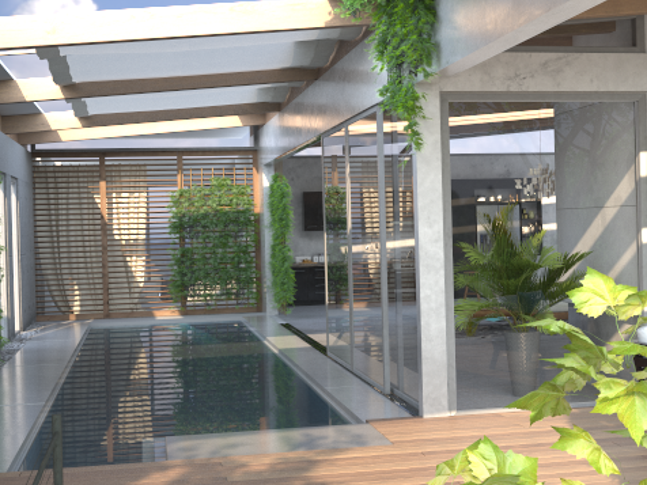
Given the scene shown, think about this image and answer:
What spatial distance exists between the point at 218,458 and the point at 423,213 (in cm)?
266

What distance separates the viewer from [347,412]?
10682 millimetres

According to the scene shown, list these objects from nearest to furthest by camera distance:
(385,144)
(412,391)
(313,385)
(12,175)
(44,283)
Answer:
1. (412,391)
2. (385,144)
3. (313,385)
4. (12,175)
5. (44,283)

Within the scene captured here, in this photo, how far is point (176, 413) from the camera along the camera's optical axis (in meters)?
11.1

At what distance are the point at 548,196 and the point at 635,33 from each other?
1.59m

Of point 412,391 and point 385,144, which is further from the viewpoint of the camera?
point 385,144

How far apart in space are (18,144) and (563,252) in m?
12.4

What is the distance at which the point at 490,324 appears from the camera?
989 cm

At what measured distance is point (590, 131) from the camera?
10.0 meters

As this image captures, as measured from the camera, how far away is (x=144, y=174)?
22.8m

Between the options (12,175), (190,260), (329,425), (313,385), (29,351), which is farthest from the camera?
(190,260)

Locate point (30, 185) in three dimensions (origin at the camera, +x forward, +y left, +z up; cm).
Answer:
(2216, 520, 103)

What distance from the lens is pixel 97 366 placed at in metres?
15.3

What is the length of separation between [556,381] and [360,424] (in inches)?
288

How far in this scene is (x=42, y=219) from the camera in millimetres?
22587

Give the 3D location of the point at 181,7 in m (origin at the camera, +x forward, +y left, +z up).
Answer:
(10.73, 1.24, 2.07)

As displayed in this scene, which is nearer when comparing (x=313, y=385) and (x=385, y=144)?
(x=385, y=144)

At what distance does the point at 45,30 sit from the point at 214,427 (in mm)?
3678

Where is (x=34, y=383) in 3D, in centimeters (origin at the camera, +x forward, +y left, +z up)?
(1313, 303, -149)

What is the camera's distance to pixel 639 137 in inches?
395

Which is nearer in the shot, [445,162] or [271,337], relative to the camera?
[445,162]

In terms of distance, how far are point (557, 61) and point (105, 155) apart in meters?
14.1

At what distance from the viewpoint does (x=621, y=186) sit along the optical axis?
33.0ft
